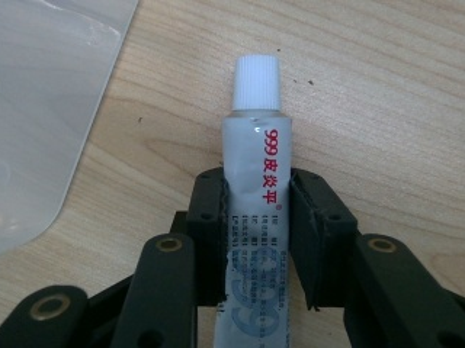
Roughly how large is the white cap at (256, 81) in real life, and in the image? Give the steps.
Real size ~ 1.4 cm
Opposite edges: (256, 55), (256, 109)
Size in pixels = 109 - 55 = 54 px
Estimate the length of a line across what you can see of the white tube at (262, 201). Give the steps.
Real size ~ 1.6 cm
Opposite edges: (229, 201), (288, 202)
Size in pixels = sqrt((288 - 229)**2 + (202 - 201)**2) = 59 px
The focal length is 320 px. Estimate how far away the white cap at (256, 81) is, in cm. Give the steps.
Distance = focal length * real size / size in pixels = 320 * 1.4 / 54 = 8.3 cm
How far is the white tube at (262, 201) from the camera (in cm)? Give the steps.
Distance = focal length * real size / size in pixels = 320 * 1.6 / 59 = 8.7 cm
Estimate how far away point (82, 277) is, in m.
0.123
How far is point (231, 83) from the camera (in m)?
0.111
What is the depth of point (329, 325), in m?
0.116
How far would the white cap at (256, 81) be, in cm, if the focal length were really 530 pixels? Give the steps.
Distance = focal length * real size / size in pixels = 530 * 1.4 / 54 = 13.7 cm
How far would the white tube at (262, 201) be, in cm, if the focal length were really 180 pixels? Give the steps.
Distance = focal length * real size / size in pixels = 180 * 1.6 / 59 = 4.9 cm
